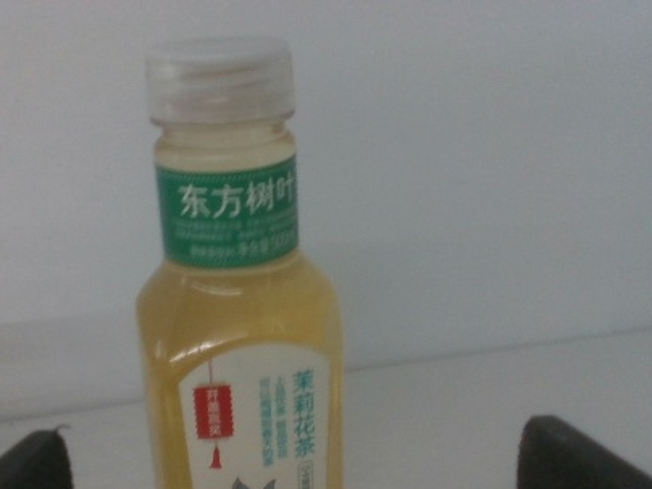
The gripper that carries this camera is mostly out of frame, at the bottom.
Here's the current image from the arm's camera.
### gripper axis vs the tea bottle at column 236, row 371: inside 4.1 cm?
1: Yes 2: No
1

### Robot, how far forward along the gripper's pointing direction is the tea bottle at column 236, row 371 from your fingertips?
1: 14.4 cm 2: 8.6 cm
2

